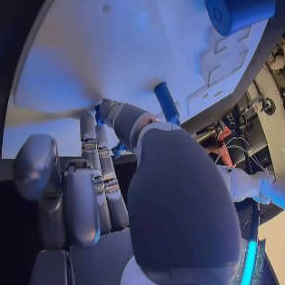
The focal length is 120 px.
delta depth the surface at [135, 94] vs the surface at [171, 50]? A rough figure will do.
36 millimetres
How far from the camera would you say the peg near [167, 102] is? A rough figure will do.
133 millimetres
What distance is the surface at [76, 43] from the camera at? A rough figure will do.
65 millimetres
